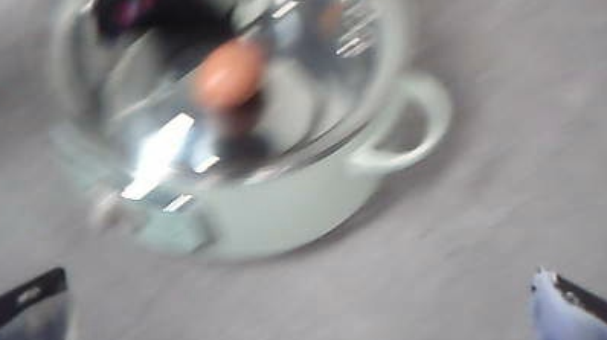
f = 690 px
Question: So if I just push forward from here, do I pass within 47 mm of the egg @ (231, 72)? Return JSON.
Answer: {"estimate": false}

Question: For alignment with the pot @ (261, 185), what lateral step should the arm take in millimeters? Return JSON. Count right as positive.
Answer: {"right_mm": -24}

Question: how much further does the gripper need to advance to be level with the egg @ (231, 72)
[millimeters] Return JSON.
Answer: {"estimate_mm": 354}

